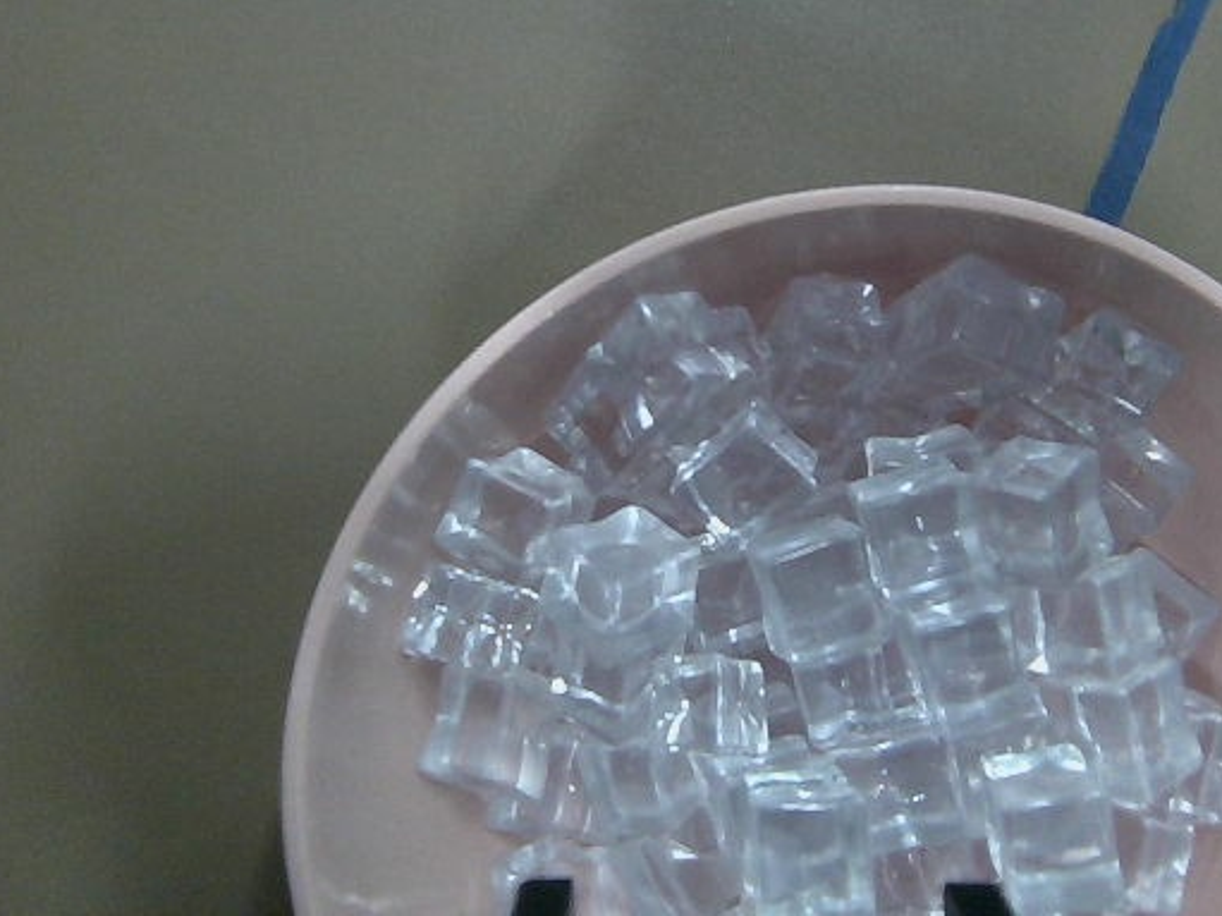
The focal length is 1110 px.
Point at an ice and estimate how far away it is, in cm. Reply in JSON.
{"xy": [512, 496], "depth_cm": 22.2}
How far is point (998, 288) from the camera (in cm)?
21.5
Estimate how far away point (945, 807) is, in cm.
21.8
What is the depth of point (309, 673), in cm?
17.8
